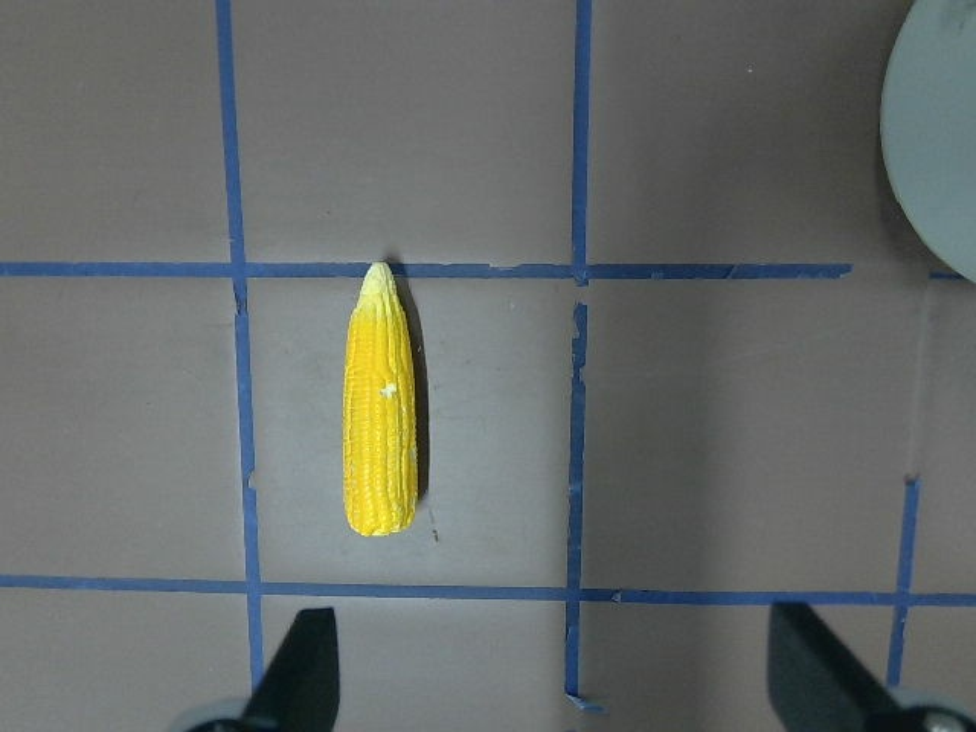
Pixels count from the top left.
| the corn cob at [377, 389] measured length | 19 cm |
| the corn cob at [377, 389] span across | 5 cm |
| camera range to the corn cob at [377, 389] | 47 cm |
